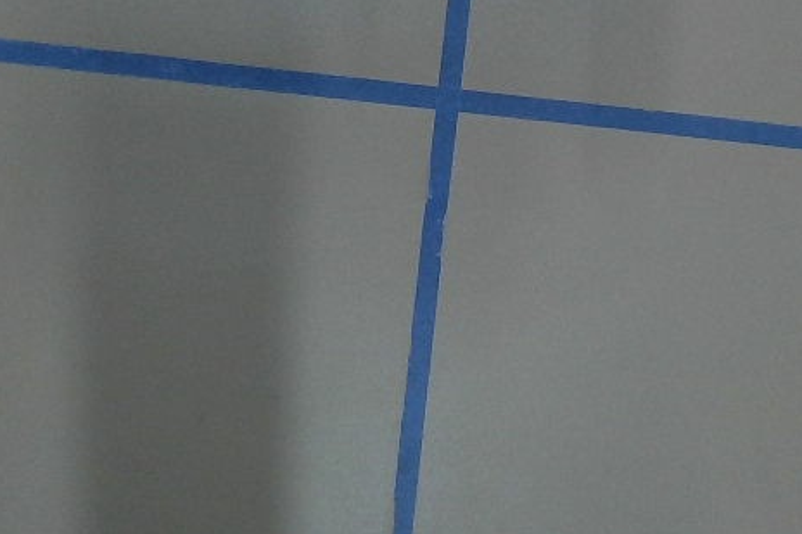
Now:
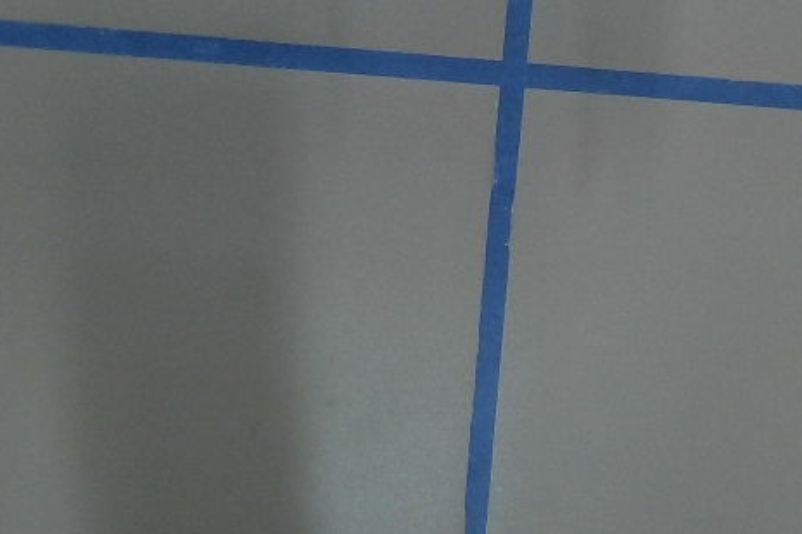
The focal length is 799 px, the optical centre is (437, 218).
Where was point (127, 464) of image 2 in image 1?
[81, 447]
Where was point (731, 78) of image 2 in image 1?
[648, 108]
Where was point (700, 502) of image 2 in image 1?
[614, 500]
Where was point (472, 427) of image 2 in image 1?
[403, 423]
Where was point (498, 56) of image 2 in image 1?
[434, 82]
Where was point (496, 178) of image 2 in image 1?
[430, 194]
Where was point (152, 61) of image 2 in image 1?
[119, 78]
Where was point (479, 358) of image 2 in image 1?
[411, 359]
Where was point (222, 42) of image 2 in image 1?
[182, 63]
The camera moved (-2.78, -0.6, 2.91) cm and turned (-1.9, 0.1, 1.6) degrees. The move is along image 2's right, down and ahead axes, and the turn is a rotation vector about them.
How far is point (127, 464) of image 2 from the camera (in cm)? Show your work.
In image 1: (81, 447)
Lens distortion: small
With the camera's turn undone = (81, 447) rotated by (1.9, -0.1, -1.6) degrees = (89, 429)
Shift in x = 89 - 127 = -38 px
Pixels from centre = 89 - 437 = -348 px
Depth = (focal length * move right - pixels from centre * move ahead) / shift = (799 * (-2.78) - (-348) * 2.91) / (-38) = (-2221.22 - (-1012.68)) / (-38) = -1208.54 / (-38) = 31.8 cm
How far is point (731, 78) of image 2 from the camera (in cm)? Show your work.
In image 1: (648, 108)
Lens distortion: small
With the camera's turn undone = (648, 108) rotated by (1.9, -0.1, -1.6) degrees = (644, 75)
Shift in x = 644 - 731 = -87 px
Pixels from centre = 644 - 437 = 207 px
Depth = (focal length * move right - pixels from centre * move ahead) / shift = (799 * (-2.78) - 207 * 2.91) / (-87) = (-2221.22 - 602.37) / (-87) = -2823.59 / (-87) = 32.5 cm
